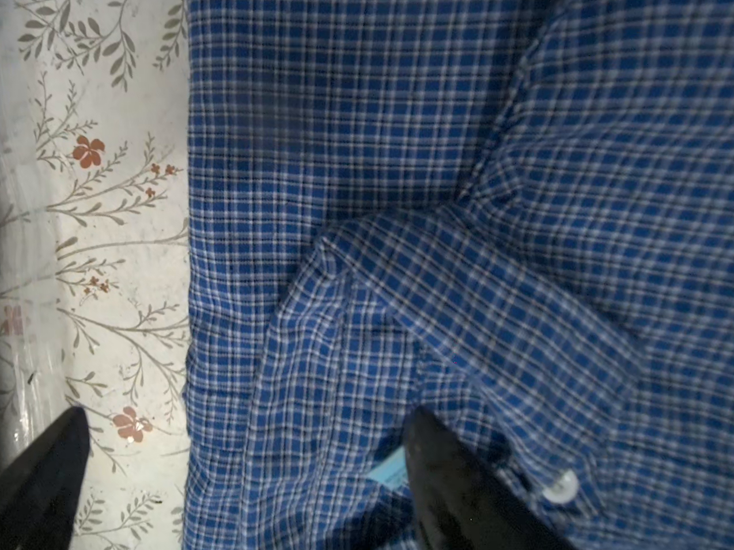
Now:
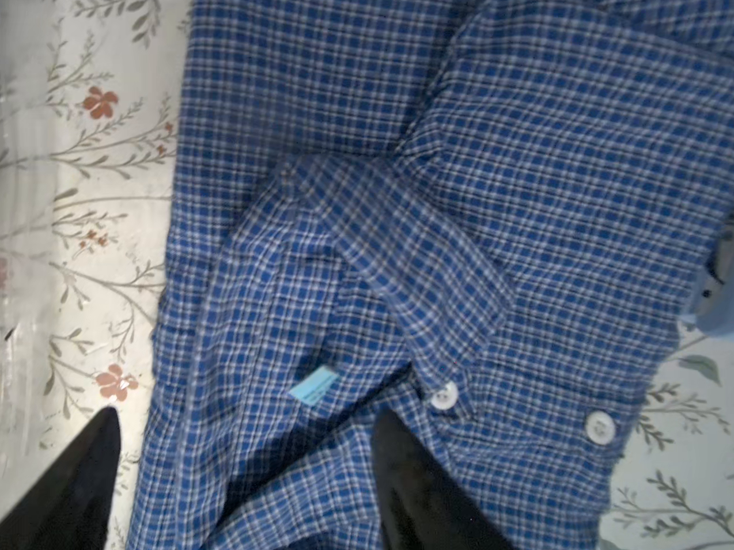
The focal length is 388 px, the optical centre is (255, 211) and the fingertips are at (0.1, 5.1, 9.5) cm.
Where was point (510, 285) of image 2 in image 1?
[637, 345]
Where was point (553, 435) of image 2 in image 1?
[727, 538]
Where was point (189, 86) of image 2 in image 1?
[193, 133]
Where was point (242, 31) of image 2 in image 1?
[243, 68]
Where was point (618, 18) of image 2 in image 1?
out of view
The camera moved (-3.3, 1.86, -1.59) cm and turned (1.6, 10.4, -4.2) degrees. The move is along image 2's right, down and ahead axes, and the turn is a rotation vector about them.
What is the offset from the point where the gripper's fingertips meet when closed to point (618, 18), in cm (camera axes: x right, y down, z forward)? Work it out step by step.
In image 1: out of view, so can't triangulate
Depth by eye ~ 14.2 cm
Right of the camera ~ 13.4 cm
Down from the camera ~ -6.6 cm
From the fingertips = (right, down, depth) - fingertips = (13.4, -6.6, 14.2) - (0.1, 5.1, 9.5) = (13.3, -11.7, 4.7) cm
Between the fingers? no
